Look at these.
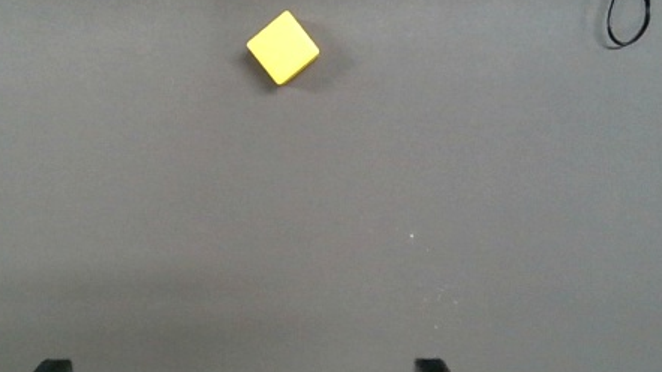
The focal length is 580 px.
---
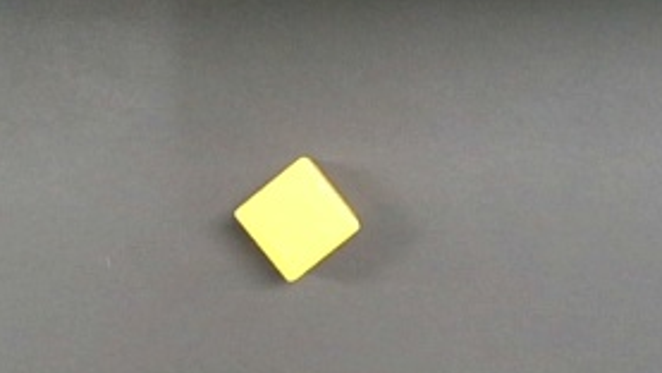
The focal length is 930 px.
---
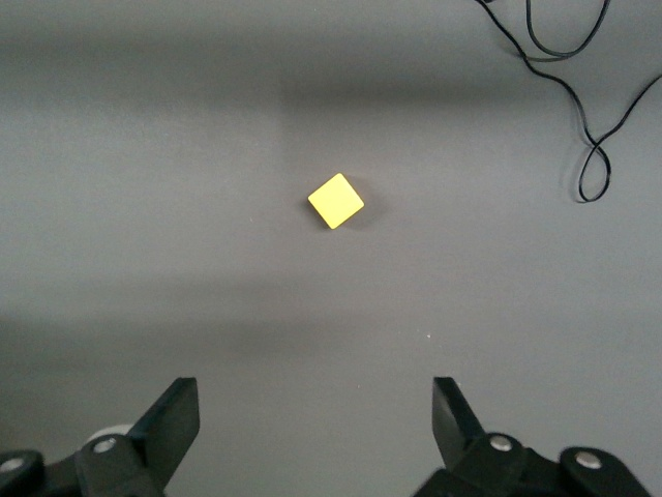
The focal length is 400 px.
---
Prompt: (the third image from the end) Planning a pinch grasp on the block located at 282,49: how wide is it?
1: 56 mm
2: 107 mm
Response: 1

